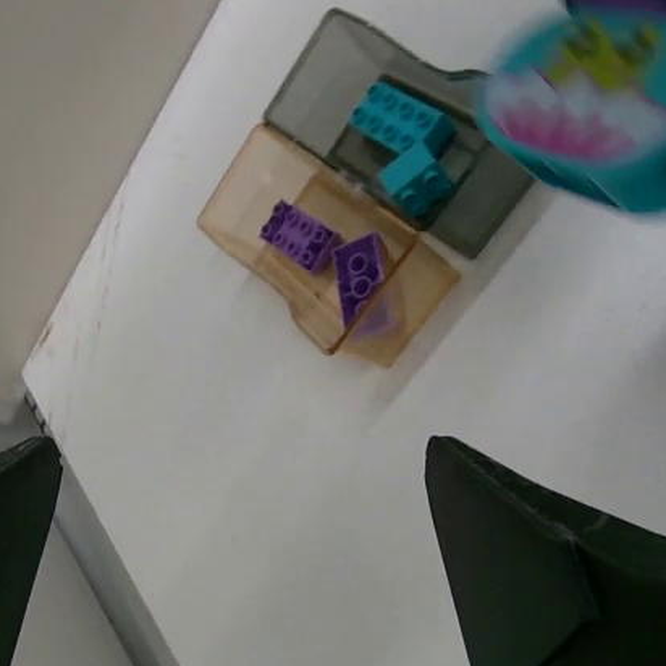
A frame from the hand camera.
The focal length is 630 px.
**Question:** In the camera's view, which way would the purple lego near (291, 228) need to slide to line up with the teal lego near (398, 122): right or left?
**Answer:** Right.

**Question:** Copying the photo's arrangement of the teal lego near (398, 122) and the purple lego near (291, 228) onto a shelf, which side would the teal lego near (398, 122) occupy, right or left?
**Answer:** Right.

